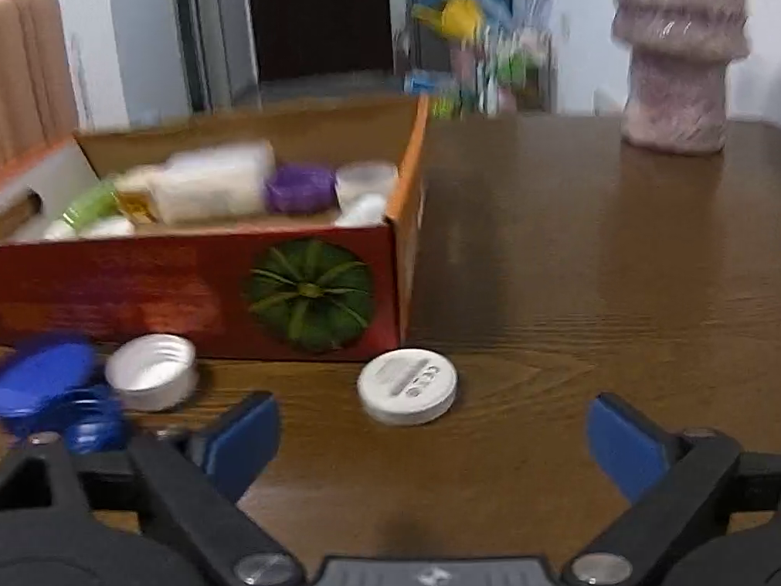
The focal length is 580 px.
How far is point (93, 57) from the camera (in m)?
2.37
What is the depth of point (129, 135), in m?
0.44
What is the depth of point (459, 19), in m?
2.46
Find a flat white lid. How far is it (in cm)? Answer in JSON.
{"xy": [409, 388], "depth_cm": 23.2}
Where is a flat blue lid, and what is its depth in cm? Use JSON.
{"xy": [42, 376], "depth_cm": 23.2}
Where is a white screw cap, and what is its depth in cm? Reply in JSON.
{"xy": [154, 369], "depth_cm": 23.5}
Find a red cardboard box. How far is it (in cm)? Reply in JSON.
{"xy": [127, 287], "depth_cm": 24.4}
